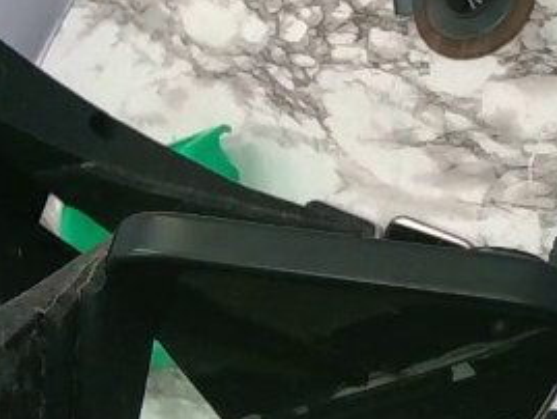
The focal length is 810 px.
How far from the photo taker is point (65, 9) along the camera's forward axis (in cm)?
86.2

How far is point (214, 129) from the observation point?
2.092 feet

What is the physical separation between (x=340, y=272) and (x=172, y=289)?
2.6cm

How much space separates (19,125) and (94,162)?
2.0cm

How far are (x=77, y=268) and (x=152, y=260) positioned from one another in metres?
0.021

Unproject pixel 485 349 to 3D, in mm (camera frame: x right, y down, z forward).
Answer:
(30, 20, 118)

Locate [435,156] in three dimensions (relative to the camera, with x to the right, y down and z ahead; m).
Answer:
(0.112, -0.038, 0.570)

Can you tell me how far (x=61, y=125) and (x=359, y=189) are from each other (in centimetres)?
40.0

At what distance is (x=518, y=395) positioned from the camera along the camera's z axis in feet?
0.435

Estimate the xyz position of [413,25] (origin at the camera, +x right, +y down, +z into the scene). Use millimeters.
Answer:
(104, -142, 614)

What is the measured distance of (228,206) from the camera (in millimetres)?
222

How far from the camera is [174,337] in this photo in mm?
135

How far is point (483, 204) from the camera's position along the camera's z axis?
21.24 inches

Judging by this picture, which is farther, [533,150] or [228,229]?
[533,150]

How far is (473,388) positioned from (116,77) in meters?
0.691

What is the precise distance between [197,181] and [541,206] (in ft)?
1.154

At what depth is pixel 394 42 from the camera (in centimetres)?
61.9

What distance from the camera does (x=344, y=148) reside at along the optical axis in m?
0.615

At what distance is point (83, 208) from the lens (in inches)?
9.26
